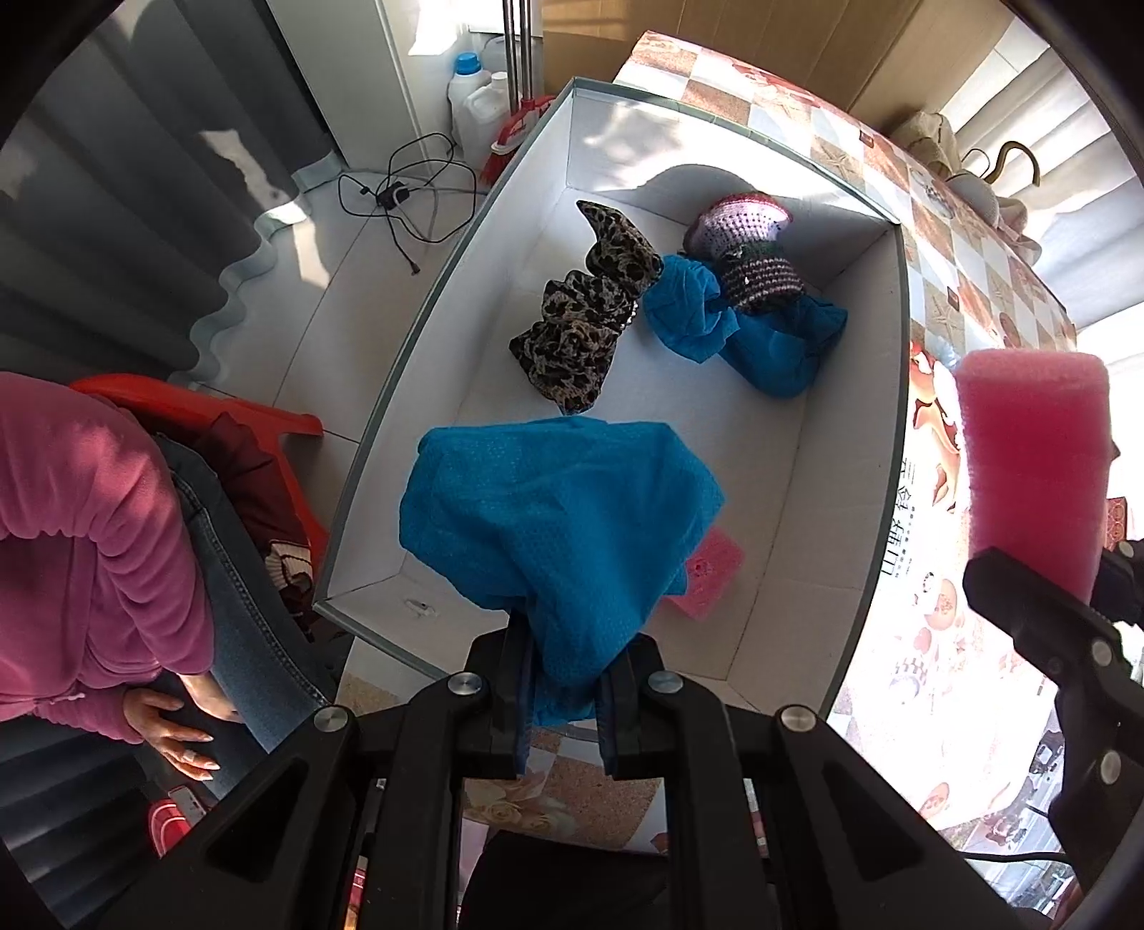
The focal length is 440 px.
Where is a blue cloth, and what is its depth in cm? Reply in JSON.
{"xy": [570, 521], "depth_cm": 8.8}
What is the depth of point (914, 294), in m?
0.264
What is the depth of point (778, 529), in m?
0.240
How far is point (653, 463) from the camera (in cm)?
9.5
